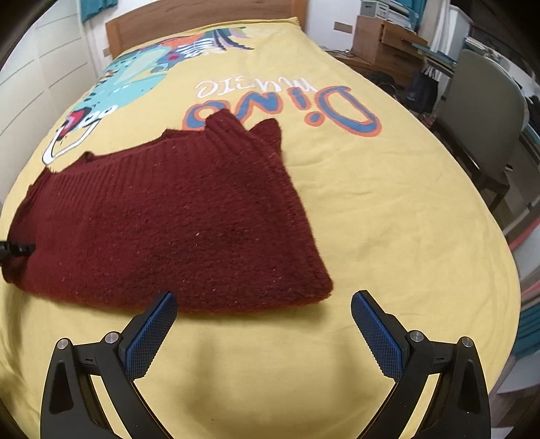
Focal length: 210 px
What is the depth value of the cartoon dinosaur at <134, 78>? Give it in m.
0.559m.
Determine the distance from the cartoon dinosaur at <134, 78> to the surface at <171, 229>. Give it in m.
0.875m.
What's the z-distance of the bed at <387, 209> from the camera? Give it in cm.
20.9cm.
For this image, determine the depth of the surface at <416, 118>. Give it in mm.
376mm.
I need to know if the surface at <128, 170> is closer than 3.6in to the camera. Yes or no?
No.
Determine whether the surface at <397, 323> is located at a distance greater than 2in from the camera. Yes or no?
Yes.
